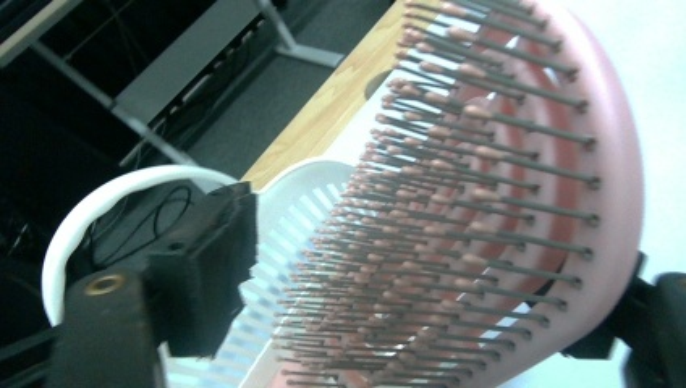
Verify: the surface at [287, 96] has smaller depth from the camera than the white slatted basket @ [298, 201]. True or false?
false
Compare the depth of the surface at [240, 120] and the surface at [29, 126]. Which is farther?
the surface at [240, 120]
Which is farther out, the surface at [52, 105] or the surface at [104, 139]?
the surface at [104, 139]
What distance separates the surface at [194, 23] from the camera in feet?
5 feet
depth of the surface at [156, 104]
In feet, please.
5 feet
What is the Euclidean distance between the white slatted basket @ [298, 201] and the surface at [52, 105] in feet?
5 feet
